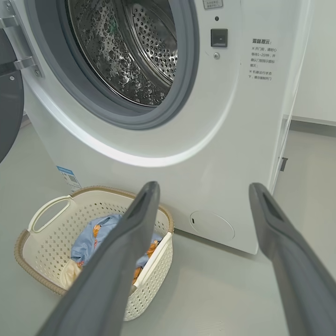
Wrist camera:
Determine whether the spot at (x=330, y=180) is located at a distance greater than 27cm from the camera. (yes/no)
Yes.

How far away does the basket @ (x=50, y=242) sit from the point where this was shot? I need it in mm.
521mm.

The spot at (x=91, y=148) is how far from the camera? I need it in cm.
51.9cm.

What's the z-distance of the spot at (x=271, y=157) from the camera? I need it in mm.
322mm.

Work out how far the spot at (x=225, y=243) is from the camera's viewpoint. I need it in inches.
20.1in.

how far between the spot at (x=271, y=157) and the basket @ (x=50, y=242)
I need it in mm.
480mm.

